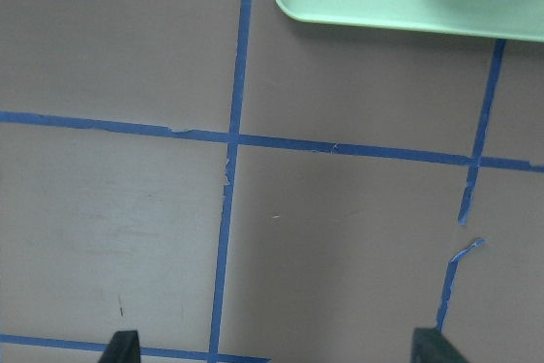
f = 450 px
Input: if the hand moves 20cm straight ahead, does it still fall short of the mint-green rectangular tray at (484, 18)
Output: yes
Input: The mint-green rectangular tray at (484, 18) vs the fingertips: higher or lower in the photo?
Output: higher
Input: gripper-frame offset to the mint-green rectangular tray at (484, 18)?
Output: right by 20.4cm, up by 17.6cm, forward by 30.0cm
